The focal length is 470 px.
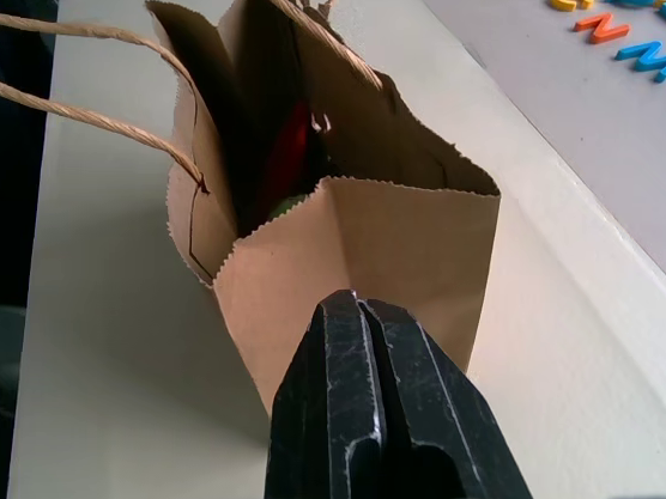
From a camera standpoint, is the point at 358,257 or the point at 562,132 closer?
the point at 358,257

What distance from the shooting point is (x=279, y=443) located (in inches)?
2.36

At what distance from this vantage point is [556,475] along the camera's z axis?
21.5cm

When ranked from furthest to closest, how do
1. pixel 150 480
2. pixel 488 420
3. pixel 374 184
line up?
pixel 150 480
pixel 374 184
pixel 488 420

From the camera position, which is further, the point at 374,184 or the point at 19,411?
the point at 19,411

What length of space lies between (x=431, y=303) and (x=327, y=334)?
98mm

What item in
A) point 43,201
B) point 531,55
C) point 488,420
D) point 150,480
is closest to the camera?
point 488,420

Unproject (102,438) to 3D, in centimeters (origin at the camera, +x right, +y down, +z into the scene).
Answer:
(-10.8, 8.9, 21.4)

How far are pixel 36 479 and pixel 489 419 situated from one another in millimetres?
226

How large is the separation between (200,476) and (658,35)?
1.745ft

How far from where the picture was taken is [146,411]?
219 millimetres

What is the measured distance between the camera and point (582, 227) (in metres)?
0.30

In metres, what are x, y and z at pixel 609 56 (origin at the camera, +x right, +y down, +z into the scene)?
(0.247, -0.173, 0.422)

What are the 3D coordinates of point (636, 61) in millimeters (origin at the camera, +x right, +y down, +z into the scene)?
(264, -163, 410)

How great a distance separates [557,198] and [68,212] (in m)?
0.33

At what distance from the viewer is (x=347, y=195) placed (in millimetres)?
142

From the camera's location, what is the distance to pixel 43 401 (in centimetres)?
22.6

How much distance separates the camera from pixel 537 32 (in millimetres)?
445

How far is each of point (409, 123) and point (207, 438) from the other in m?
0.16

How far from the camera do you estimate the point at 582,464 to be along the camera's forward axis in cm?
21.9

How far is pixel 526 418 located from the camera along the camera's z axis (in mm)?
231

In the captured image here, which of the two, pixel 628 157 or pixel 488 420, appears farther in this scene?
pixel 628 157

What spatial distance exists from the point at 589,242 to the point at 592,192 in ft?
0.16
